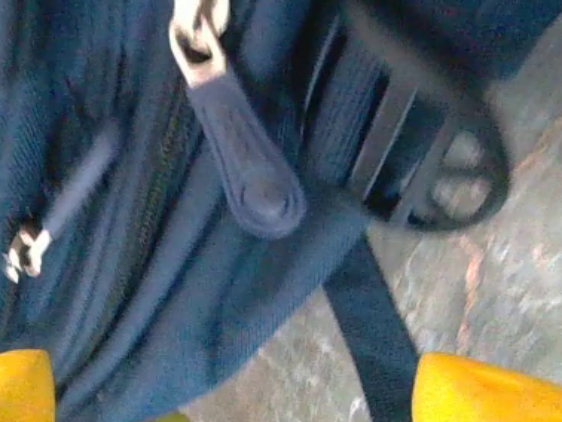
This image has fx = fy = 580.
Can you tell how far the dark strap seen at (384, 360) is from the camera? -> 18.8 cm
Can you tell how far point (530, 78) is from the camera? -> 13.6 cm
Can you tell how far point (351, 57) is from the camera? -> 9.6 cm
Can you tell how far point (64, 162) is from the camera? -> 12.1 cm
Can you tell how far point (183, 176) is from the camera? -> 11.9 cm
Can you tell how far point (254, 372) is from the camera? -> 23.5 cm
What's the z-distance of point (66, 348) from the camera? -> 14.5 cm
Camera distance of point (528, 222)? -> 14.6 cm
